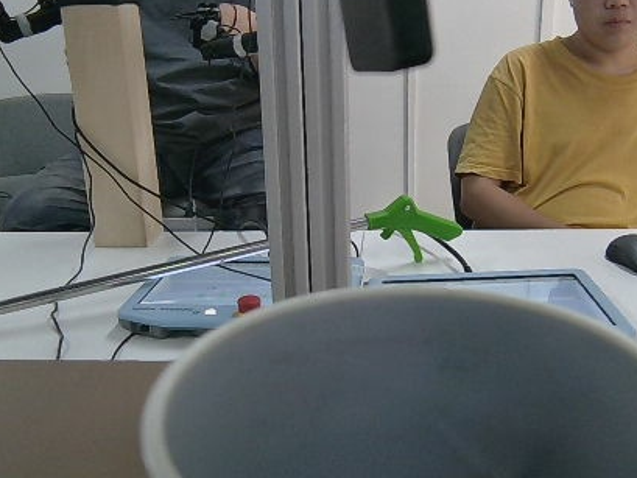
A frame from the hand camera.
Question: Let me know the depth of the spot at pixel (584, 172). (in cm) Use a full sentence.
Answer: The camera is separated from the spot at pixel (584, 172) by 147.7 cm.

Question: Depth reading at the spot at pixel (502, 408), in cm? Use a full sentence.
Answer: The spot at pixel (502, 408) has a depth from the camera of 13.8 cm.

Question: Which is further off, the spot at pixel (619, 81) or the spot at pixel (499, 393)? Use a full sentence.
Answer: Of the spot at pixel (619, 81) and the spot at pixel (499, 393), the one farther from the camera is the spot at pixel (619, 81).

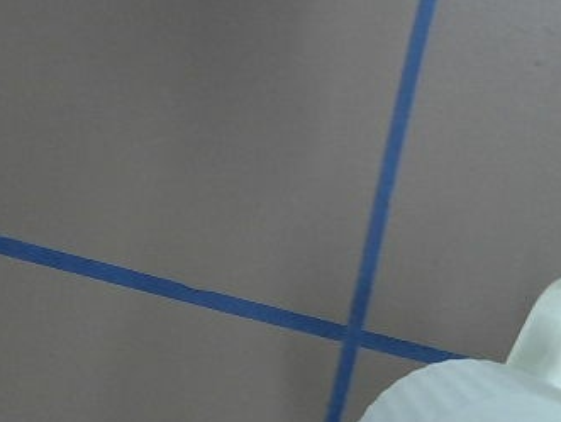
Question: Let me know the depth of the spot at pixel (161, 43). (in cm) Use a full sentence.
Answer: The camera is separated from the spot at pixel (161, 43) by 46.2 cm.

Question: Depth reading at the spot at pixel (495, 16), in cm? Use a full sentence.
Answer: The spot at pixel (495, 16) has a depth from the camera of 47.5 cm.

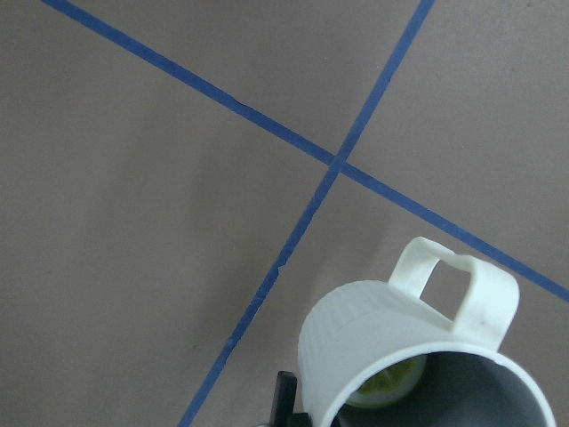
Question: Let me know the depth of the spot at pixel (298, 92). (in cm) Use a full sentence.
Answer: The camera is separated from the spot at pixel (298, 92) by 33.6 cm.

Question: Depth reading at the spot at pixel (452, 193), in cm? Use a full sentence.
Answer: The spot at pixel (452, 193) has a depth from the camera of 35.6 cm.

